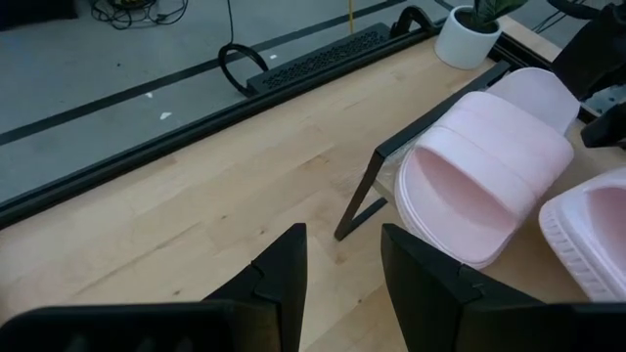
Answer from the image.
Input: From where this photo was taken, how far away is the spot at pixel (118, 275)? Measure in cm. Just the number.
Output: 33.9
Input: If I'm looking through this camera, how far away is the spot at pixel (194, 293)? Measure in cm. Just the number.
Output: 33.9
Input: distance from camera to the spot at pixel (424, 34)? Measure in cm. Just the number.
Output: 64.4
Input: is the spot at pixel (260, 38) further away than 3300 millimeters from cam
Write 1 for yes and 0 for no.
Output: 0
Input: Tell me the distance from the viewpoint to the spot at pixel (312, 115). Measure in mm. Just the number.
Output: 499
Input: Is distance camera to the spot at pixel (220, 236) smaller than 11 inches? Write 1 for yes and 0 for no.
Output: 0
